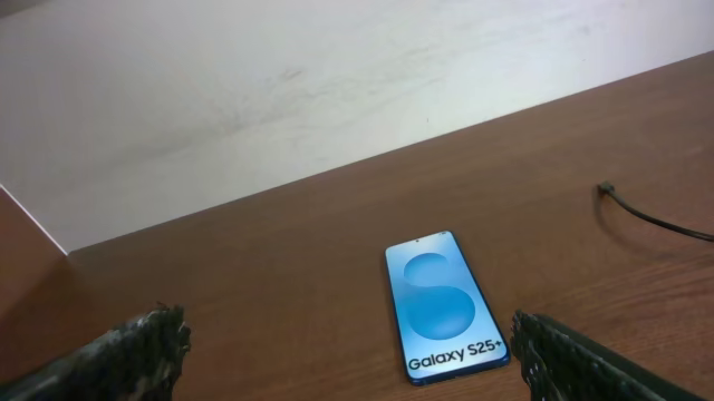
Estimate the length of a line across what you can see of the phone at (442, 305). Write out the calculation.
Actual span ≈ 7.6 cm
Edges: (396, 317), (482, 296)
Apparent span = √((482 − 396)² + (317 − 296)²) = 89 px
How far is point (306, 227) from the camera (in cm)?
49.6
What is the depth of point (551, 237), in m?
0.34
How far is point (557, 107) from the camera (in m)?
0.58
